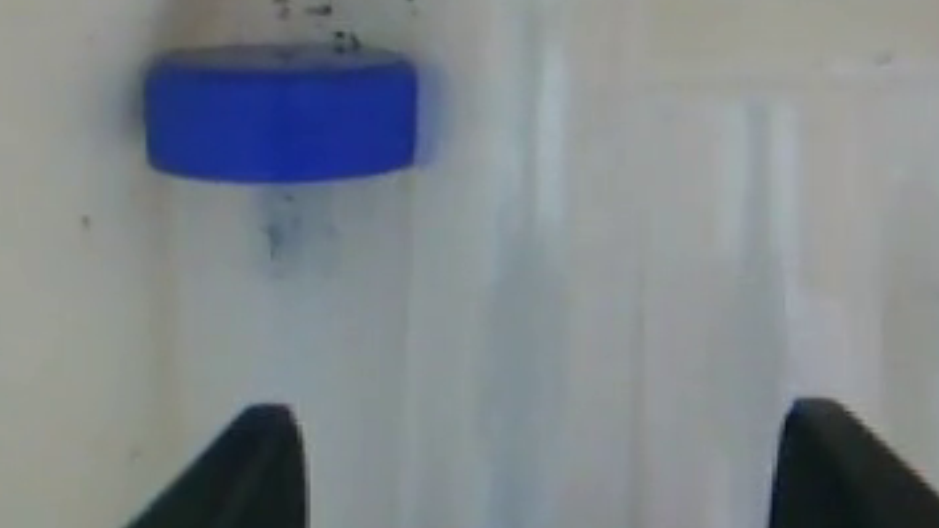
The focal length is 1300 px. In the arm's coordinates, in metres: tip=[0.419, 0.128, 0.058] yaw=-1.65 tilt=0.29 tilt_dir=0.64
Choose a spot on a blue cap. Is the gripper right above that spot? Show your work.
Blue cap: at (263, 112)
Where the gripper would land: (609, 342)
Offset right in the picture ~ -0.039 m
Offset up in the picture ~ 0.031 m
Picture right, in the arm's axes = (cos(yaw), sin(yaw)) = (cos(-1.65), sin(-1.65)) = (-0.079, -0.997)
Picture up, in the arm's axes = (-sin(yaw), cos(yaw)) = (0.997, -0.079)
Move = offset right * picture right + offset up * picture up = -0.039 * (-0.079, -0.997) + 0.031 * (0.997, -0.079) = (0.034, 0.036) m
New position = tip + move = (0.419, 0.128) + (0.034, 0.036) = (0.453, 0.164) m
Length of the move = sqrt(0.034**2 + 0.036**2) = 0.050 m
Lined up (within 0.02 m)? 0.050 >= 0.02, so no
